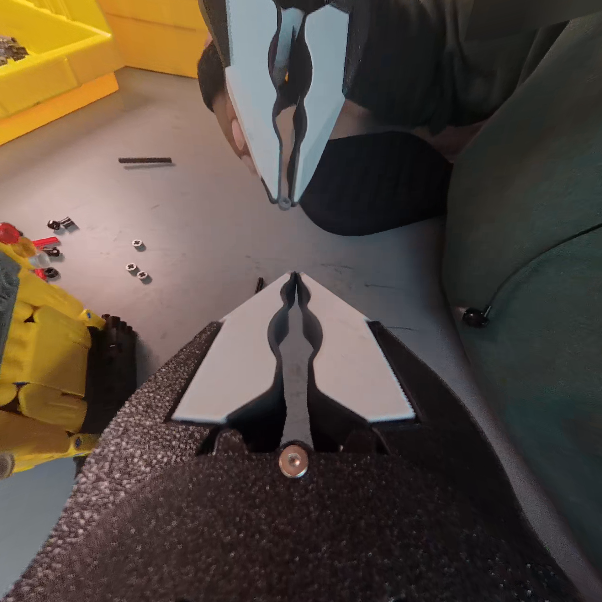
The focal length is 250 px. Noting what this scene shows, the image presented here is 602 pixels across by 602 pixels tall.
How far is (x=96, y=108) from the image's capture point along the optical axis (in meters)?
0.289

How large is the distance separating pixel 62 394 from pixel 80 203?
0.192 meters

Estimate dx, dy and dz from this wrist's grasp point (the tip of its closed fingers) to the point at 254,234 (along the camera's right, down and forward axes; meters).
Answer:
(-0.042, -0.045, 0.075)

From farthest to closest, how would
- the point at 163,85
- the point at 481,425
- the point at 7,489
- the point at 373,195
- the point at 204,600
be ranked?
1. the point at 163,85
2. the point at 373,195
3. the point at 481,425
4. the point at 7,489
5. the point at 204,600

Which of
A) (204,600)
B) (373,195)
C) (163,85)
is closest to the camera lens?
(204,600)

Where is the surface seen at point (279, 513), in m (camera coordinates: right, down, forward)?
(-0.004, 0.038, 0.045)

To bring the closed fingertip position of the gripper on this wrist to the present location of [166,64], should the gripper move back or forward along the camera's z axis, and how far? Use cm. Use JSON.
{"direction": "forward", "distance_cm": 17.9}

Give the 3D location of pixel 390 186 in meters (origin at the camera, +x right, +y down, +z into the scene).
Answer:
(0.088, -0.113, 0.248)

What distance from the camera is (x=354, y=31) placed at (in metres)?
0.138

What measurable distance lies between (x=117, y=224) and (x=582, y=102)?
1.072ft

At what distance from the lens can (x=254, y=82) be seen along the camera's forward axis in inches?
4.99

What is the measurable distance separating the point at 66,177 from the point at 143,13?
22.2 centimetres

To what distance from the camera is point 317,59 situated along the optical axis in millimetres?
134

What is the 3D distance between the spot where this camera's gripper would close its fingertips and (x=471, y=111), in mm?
309

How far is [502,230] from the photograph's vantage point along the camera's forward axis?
16.7 centimetres

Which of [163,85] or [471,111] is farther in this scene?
[163,85]

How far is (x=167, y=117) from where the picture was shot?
0.977ft

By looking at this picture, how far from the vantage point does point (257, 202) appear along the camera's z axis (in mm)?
247

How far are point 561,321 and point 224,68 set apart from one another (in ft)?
0.715

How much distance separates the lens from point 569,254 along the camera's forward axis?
0.137 meters

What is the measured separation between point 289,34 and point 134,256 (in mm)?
184

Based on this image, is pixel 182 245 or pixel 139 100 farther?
pixel 139 100

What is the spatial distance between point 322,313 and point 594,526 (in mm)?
188

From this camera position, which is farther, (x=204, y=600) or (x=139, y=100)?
(x=139, y=100)

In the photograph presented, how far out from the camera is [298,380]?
0.171 metres

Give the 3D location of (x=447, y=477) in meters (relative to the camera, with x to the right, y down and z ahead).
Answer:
(0.031, 0.037, 0.053)

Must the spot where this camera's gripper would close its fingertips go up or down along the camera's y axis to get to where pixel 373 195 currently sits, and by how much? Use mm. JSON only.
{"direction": "up", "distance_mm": 86}
